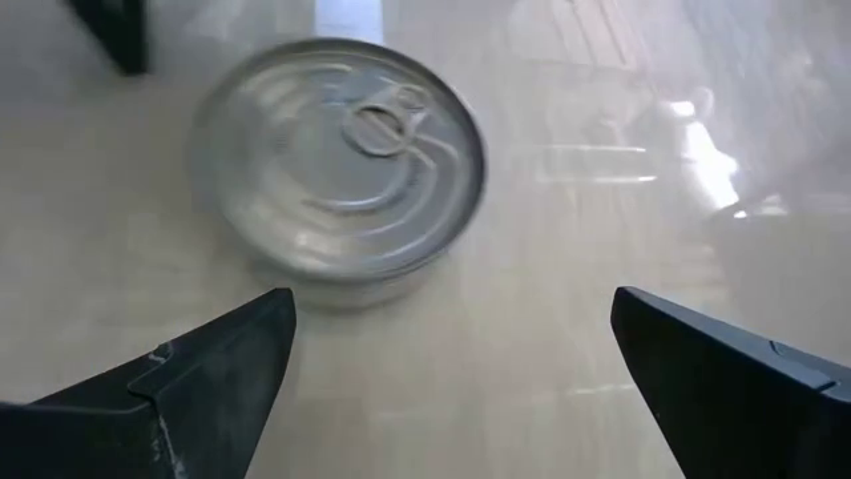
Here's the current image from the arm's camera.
1. Measure the sideways offset of the silver-topped tin at pixel (338, 168) from the jaws. In cm, please. Roughly is fine.
left: 4
2. What's the approach-axis offset to the silver-topped tin at pixel (338, 168) from the fingertips, in cm? Roughly is fine. Number only.
4
